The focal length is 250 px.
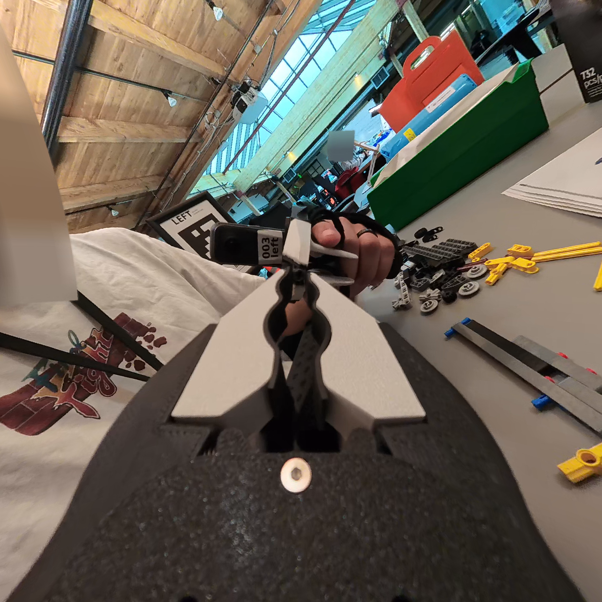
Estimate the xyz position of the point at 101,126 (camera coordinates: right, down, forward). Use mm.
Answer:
(-2569, -2250, 3252)

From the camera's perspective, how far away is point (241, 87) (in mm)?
4071

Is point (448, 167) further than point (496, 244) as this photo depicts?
Yes

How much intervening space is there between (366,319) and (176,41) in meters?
4.880

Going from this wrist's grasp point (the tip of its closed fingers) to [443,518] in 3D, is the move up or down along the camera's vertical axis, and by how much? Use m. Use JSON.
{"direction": "down", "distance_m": 0.053}

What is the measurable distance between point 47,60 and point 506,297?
13.122ft

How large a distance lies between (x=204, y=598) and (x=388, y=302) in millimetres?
339

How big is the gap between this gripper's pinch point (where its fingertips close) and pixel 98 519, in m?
0.125

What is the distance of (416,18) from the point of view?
4.985 meters

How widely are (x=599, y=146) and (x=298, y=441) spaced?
1.457 ft

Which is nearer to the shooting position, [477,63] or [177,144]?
[477,63]

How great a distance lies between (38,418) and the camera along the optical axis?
0.227m

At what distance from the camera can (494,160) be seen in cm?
43.0

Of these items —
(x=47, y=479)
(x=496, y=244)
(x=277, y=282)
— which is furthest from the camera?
(x=496, y=244)

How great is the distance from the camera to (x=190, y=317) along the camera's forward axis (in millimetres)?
371

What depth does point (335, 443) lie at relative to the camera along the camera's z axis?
0.703 ft

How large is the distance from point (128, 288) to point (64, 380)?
13.3cm

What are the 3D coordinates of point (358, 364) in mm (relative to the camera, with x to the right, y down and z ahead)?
(18, 20, 78)

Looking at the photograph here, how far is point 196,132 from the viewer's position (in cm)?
477.1

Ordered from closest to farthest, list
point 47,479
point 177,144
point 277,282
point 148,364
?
point 277,282 → point 47,479 → point 148,364 → point 177,144

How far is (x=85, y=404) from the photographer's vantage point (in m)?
0.253

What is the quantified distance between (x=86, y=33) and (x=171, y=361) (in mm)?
4057

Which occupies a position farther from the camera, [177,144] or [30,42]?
[177,144]

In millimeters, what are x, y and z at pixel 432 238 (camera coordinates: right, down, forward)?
(203, -96, 390)

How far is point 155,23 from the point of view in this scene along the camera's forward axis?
287.3cm

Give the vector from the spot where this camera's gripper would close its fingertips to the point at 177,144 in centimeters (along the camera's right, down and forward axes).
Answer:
(-232.2, -294.6, 461.4)

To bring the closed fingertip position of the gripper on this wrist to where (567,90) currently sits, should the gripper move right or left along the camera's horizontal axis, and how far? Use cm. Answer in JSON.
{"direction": "right", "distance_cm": 48.4}
